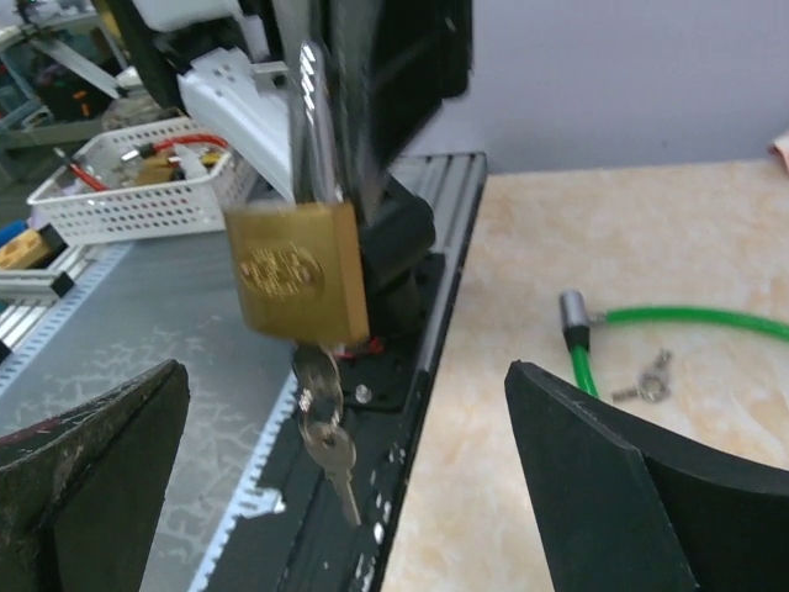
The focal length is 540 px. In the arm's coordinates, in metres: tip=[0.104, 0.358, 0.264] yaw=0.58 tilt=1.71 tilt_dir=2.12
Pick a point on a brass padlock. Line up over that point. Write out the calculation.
Brass padlock: at (295, 241)
Where the gripper would land: (352, 373)
Gap right in the picture ≈ -0.002 m
Gap up in the picture ≈ -0.001 m
Picture right, in the arm's axes = (cos(yaw), sin(yaw)) = (cos(0.58), sin(0.58)) = (0.836, 0.548)
Picture up, in the arm's axes = (-sin(yaw), cos(yaw)) = (-0.548, 0.836)
Move = gap right * picture right + gap up * picture up = -0.002 * (0.836, 0.548) + (-0.001) * (-0.548, 0.836) = (-0.001, -0.002) m
Goal = tip + move = (0.104, 0.358) + (-0.001, -0.002) = (0.103, 0.356) m
Distance to move = sqrt((-0.001)^2 + (-0.002)^2) = 0.002 m
Lined up before the move (within 0.02 m)? 0.002 < 0.02, so yes
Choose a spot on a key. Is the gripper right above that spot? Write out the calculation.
Key: at (334, 465)
Where the gripper would land: (352, 373)
Gap right in the picture ≈ -0.007 m
Gap up in the picture ≈ -0.020 m
Picture right, in the arm's axes = (cos(yaw), sin(yaw)) = (cos(0.58), sin(0.58)) = (0.836, 0.548)
Picture up, in the arm's axes = (-sin(yaw), cos(yaw)) = (-0.548, 0.836)
Move = gap right * picture right + gap up * picture up = -0.007 * (0.836, 0.548) + (-0.020) * (-0.548, 0.836) = (0.005, -0.021) m
Goal = tip + move = (0.104, 0.358) + (0.005, -0.021) = (0.109, 0.337) m
Distance to move = sqrt(0.005^2 + (-0.021)^2) = 0.022 m
Lined up (within 0.02 m)? 0.022 >= 0.02, so no
